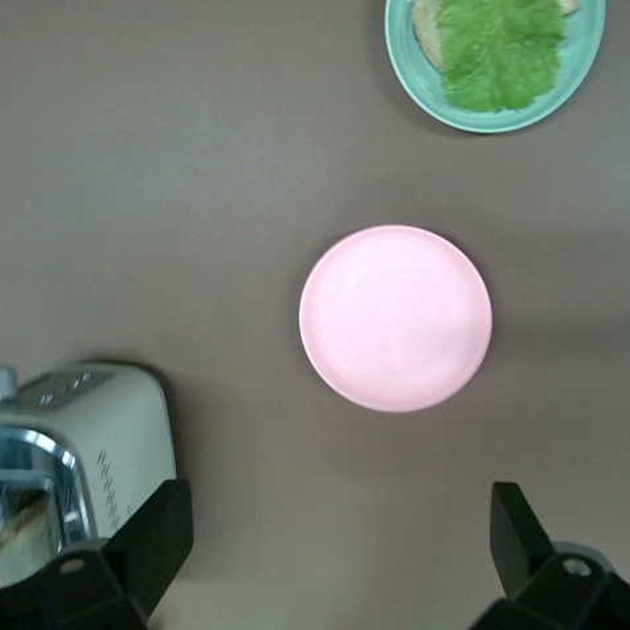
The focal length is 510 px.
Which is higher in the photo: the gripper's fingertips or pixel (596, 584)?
the gripper's fingertips
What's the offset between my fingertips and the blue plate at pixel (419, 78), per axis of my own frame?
right: 0.054 metres / up: 0.266 metres / forward: 0.347 metres
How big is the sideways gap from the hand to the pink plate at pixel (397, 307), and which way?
right: 0.035 metres
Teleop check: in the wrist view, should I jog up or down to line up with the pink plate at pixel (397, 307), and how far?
up: 0.042 metres
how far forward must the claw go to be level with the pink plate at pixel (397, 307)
0.387 metres
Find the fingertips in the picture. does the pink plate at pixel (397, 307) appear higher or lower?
higher
